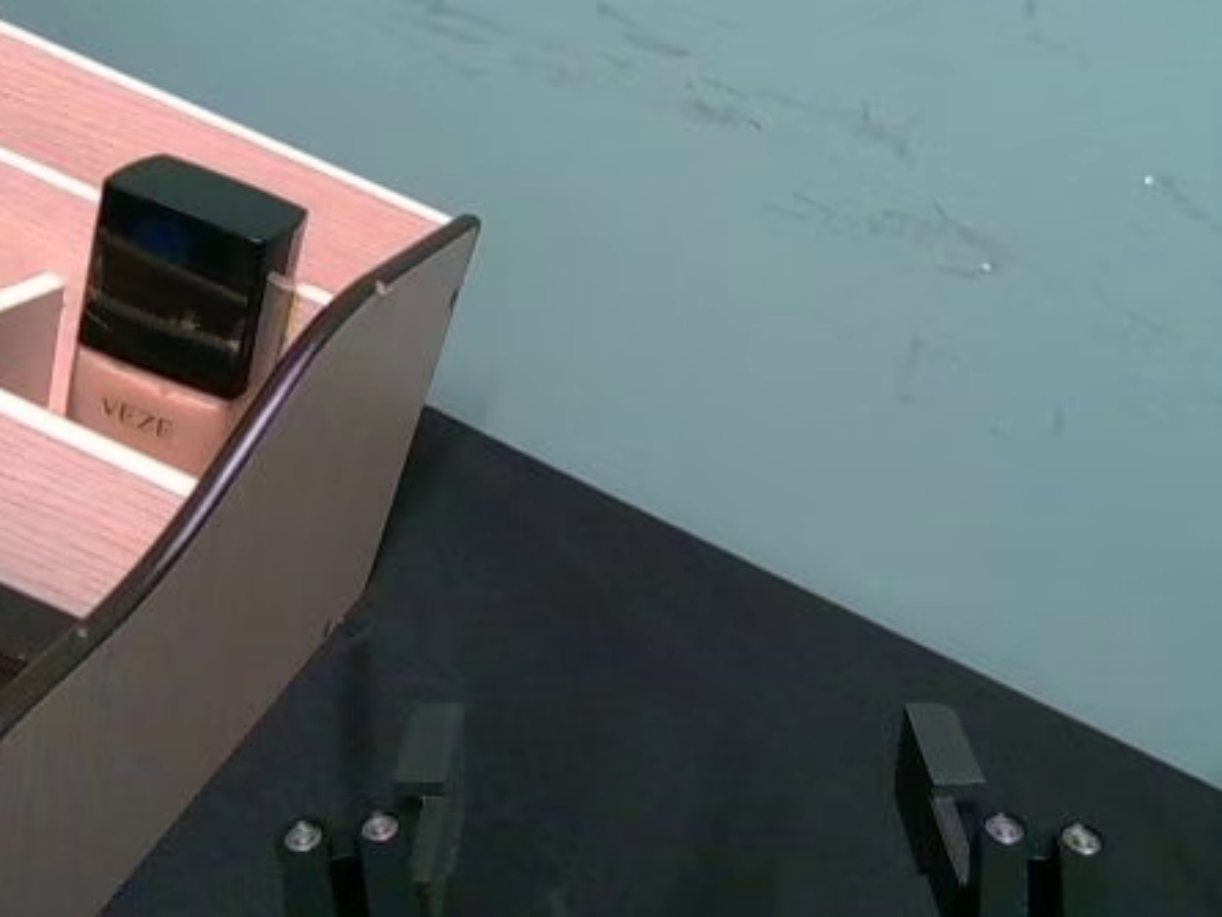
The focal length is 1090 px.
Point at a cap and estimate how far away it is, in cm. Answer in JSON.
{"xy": [190, 242], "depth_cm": 22.3}
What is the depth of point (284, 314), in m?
0.25
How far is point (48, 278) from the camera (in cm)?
26.8
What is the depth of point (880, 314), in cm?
42.7
